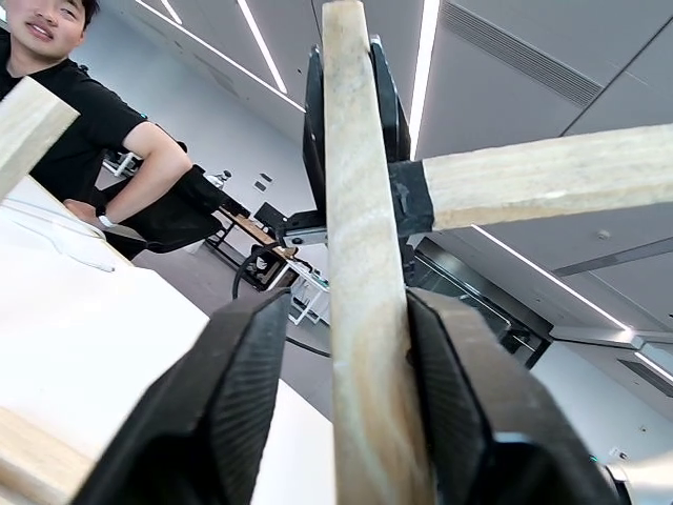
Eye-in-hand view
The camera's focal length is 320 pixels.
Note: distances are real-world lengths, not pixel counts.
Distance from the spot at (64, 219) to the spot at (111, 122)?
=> 38.7cm
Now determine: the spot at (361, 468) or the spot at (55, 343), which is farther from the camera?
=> the spot at (55, 343)
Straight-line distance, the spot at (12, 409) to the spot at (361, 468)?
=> 33.4cm
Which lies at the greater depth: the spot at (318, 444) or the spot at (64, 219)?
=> the spot at (64, 219)
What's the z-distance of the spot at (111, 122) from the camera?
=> 88.1cm
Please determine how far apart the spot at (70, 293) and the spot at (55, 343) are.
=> 13.3cm
